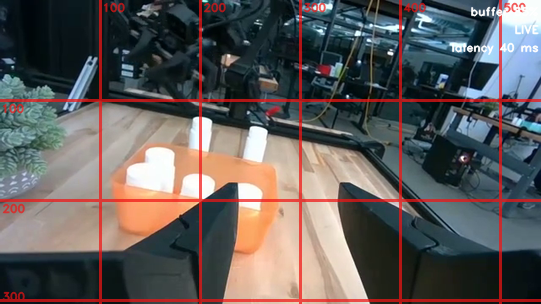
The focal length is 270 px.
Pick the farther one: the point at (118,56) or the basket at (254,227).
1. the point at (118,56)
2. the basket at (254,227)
1

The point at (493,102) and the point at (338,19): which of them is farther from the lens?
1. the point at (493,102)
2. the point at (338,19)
2

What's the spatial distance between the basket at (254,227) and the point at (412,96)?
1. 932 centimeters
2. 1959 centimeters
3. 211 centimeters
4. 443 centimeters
4

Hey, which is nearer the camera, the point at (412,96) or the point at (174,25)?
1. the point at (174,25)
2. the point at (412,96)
1

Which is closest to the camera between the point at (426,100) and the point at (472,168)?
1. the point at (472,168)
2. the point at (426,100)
1

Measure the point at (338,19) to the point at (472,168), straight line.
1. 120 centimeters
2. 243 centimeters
2

